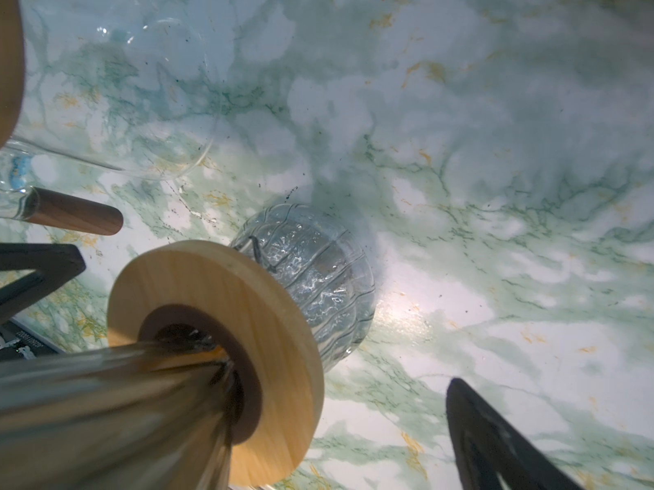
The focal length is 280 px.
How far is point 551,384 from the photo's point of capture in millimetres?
171

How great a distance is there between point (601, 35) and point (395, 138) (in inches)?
3.88

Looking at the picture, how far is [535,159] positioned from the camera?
0.144 meters

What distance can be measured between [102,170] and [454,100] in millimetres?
294

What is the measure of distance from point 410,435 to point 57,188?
394mm

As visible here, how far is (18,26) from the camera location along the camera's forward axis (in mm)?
88

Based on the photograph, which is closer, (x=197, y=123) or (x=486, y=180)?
(x=486, y=180)

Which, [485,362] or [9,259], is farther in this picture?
[485,362]

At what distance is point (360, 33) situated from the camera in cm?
15.4

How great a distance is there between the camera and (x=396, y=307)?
191 mm

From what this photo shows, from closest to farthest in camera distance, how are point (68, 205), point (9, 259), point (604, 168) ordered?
point (9, 259), point (604, 168), point (68, 205)

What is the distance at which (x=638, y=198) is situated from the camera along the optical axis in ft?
0.442

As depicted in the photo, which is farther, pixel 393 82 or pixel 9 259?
pixel 393 82

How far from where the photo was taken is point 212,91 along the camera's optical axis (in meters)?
0.193

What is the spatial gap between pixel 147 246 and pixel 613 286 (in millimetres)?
339

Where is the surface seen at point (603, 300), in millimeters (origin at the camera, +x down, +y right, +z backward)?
(29, 151, -151)

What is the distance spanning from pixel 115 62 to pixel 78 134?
0.080m

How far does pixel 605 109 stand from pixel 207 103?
0.766ft

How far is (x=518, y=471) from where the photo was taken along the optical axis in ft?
0.206

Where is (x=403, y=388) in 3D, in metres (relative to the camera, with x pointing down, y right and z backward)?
(0.099, 0.057, -0.206)

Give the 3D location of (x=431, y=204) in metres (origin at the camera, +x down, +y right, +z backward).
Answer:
(-0.023, 0.063, -0.166)

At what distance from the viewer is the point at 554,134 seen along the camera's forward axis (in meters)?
0.139

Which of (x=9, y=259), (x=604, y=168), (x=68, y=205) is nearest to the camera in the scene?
(x=9, y=259)
